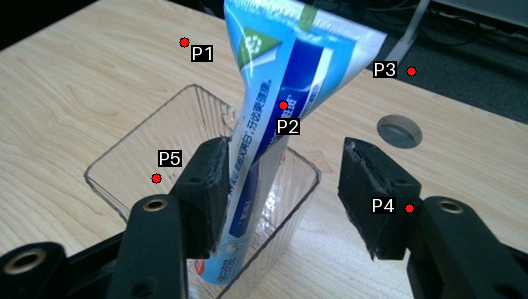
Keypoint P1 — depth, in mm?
410 mm
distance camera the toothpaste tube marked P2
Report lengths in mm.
96 mm
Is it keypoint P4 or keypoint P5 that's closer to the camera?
keypoint P4
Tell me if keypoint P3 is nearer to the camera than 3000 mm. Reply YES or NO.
YES
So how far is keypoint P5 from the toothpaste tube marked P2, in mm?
145 mm
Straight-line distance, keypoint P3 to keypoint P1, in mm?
1288 mm
